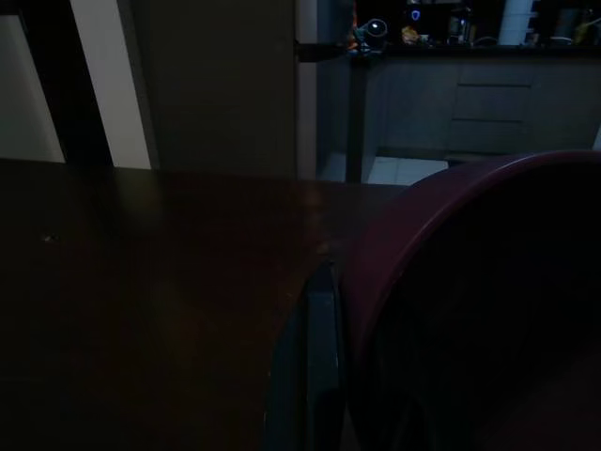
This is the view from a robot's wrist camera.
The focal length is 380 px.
Tell me how far into the scene the spot at pixel (296, 209) sits, measured from the camera. Answer: around 48.7 centimetres
Estimate the true distance between the spot at pixel (130, 22) and the spot at pixel (296, 209). Answer: around 84.0 centimetres
For this photo, is the spot at pixel (130, 22) or the spot at pixel (484, 178) closer to the camera? Answer: the spot at pixel (484, 178)
Find which of the spot at pixel (178, 298) and the spot at pixel (283, 176) lies farther from the camera. Answer: the spot at pixel (283, 176)
which is deeper the spot at pixel (122, 74) or the spot at pixel (334, 326) Answer: the spot at pixel (122, 74)
